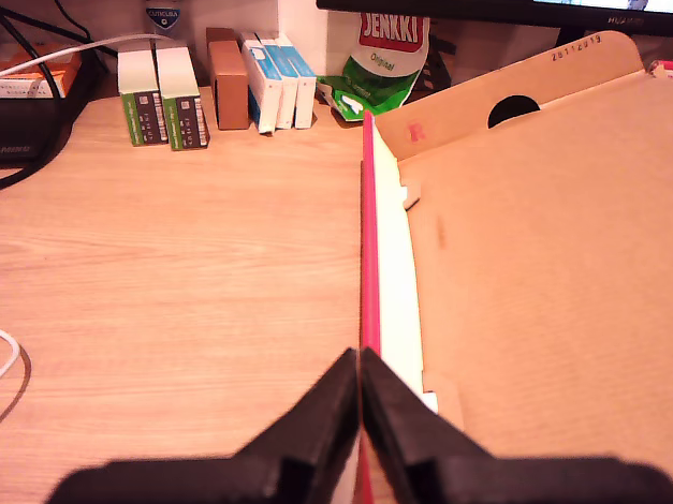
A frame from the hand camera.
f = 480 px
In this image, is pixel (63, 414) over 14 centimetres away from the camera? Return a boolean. True
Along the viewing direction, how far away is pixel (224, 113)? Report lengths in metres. 0.483 metres
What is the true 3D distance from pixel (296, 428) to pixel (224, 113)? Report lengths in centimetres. 44.1 centimetres
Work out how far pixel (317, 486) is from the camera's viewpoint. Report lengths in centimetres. 7.5 centimetres
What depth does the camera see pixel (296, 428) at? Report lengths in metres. 0.088 metres
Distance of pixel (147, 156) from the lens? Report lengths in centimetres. 44.4 centimetres
